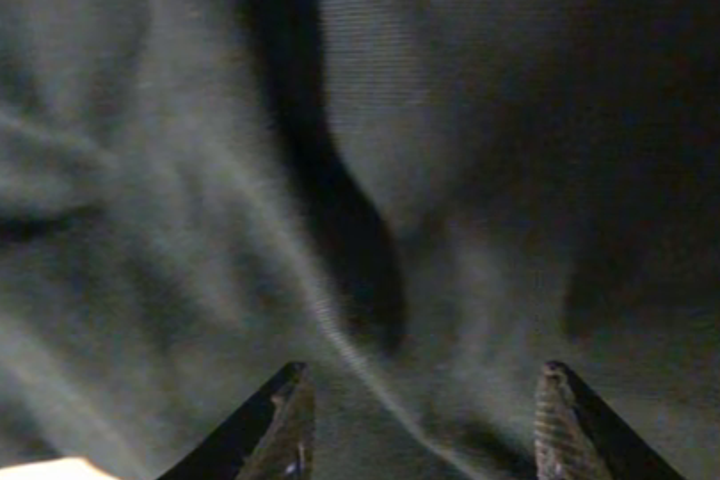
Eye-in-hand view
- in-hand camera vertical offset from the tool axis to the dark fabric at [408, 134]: Up by 1.2 inches.
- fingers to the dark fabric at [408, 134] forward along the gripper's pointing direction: 2.0 inches.
